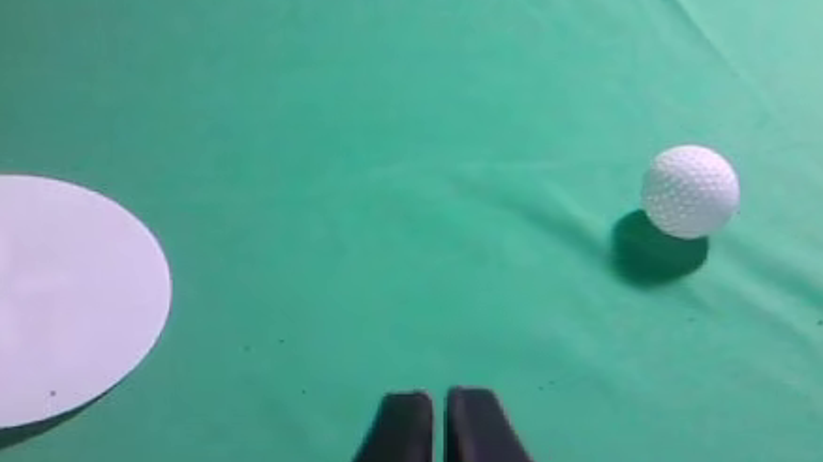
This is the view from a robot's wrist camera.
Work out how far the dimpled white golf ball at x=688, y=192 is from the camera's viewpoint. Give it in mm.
Approximately 377mm
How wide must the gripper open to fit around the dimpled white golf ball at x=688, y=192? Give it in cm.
Approximately 3.8cm
